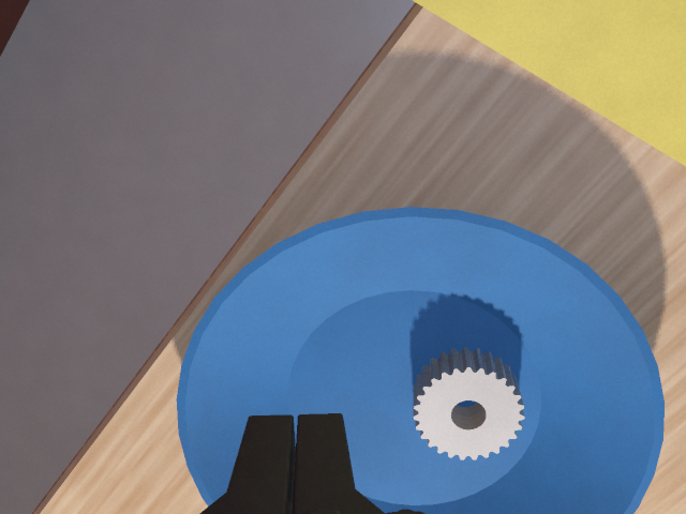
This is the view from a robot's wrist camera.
If I drew a straight line from the point at (496, 383) to the point at (179, 175), how long would it be?
[1] 1.53 m
[2] 0.75 m
2

If I drew a straight line from the gear located at (474, 420) to the point at (584, 50), how long would it be?
[1] 0.12 m
[2] 0.02 m
[3] 0.03 m
[4] 0.07 m
1

If I drew a straight line from the point at (99, 44) to the plate located at (398, 314), how long would it be?
[1] 0.75 m
[2] 1.48 m
[3] 2.92 m
1

If I drew a straight line from the point at (205, 414) to the point at (471, 233), how long would it be?
[1] 0.29 m
[2] 0.11 m
[3] 0.07 m
[4] 0.18 m
2

Is the gap between the camera and the gear located at (474, 420) smaller than 0.3 m?
[1] No
[2] Yes
2

Between the point at (77, 443) and the plate located at (398, 314), which is nearer the lens?
[1] the point at (77, 443)
[2] the plate located at (398, 314)
2

Find the distance between the point at (99, 44) and the camera.
[1] 0.42 m
[2] 0.85 m
2

Can you tell how far the point at (179, 175) is from the camera?
[1] 0.37 m
[2] 0.58 m
[3] 0.91 m
3

